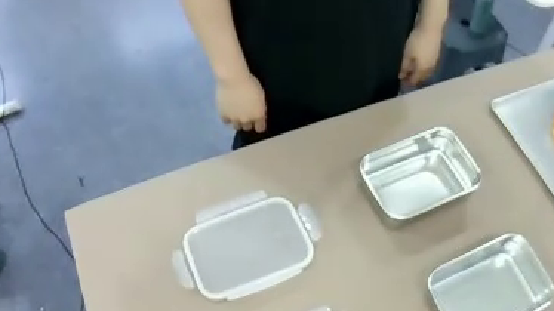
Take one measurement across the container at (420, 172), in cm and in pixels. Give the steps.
Actual size ~ 12.4 cm
Opposite edges: (405, 140), (436, 207)
Apparent size = sqrt((436 - 405)**2 + (207 - 140)**2) = 74 px
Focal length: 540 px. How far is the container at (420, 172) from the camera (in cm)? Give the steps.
Depth = focal length * actual size / apparent size = 540 * 12.4 / 74 = 90.5 cm
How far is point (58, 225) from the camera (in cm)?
186.1
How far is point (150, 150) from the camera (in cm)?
200.4
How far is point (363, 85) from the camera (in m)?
0.97
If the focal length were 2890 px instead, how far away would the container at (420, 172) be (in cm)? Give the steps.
Depth = focal length * actual size / apparent size = 2890 * 12.4 / 74 = 484.3 cm
